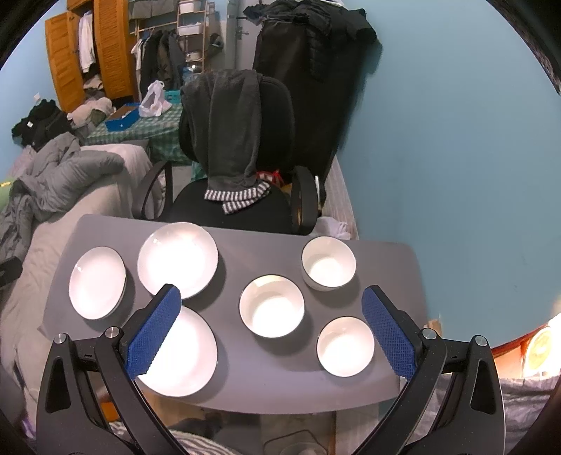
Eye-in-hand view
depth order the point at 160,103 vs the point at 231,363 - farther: the point at 160,103
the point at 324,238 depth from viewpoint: 41.3 centimeters
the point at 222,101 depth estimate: 61.6 centimeters
